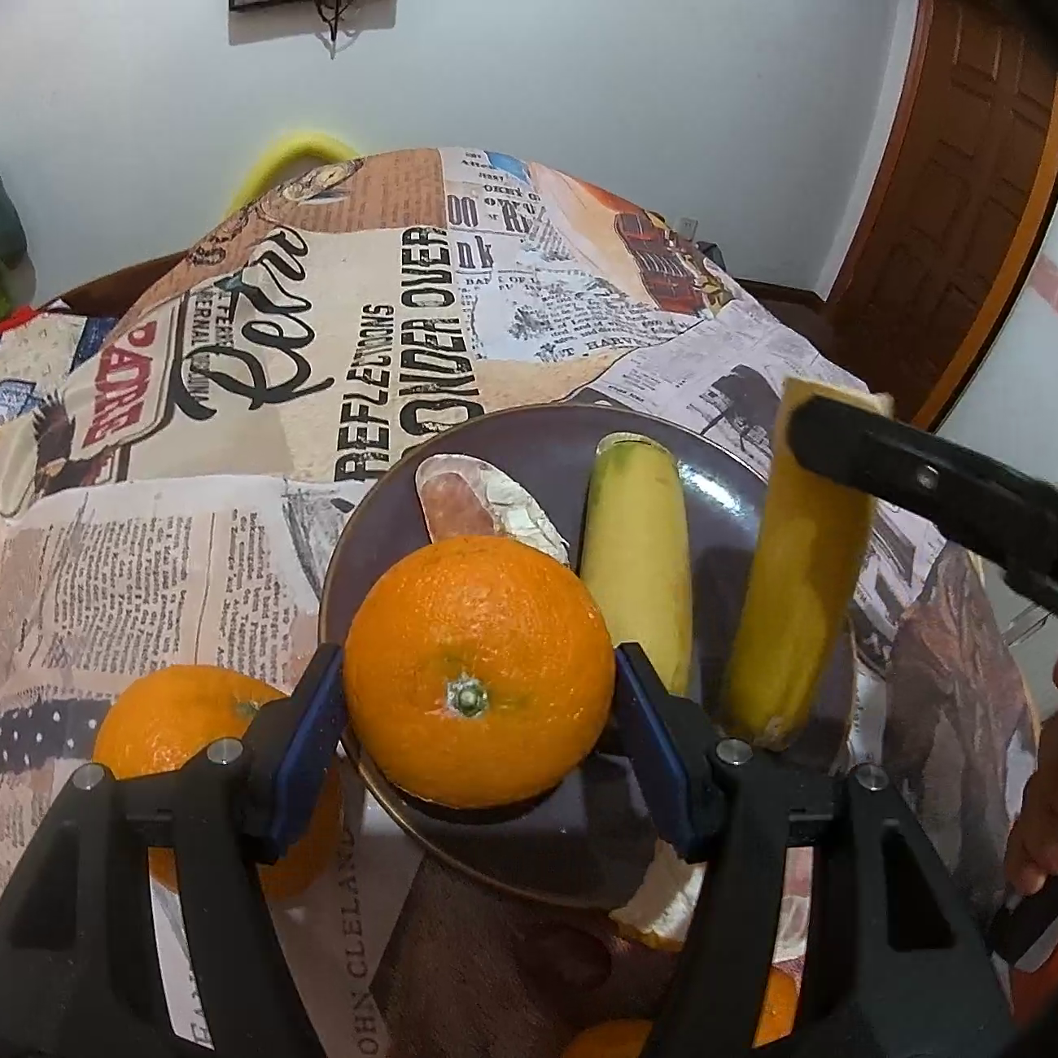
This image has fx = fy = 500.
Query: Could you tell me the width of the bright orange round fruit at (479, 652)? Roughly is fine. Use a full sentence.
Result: The bright orange round fruit at (479, 652) is approximately 6 centimeters in width.
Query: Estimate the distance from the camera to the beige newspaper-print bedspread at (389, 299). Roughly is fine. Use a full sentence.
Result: The camera's distance to the beige newspaper-print bedspread comes out to 35 centimeters.
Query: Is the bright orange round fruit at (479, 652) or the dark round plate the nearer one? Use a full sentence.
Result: From the camera's viewpoint, the closer of the bright orange round fruit at (479, 652) and the dark round plate is the bright orange round fruit.
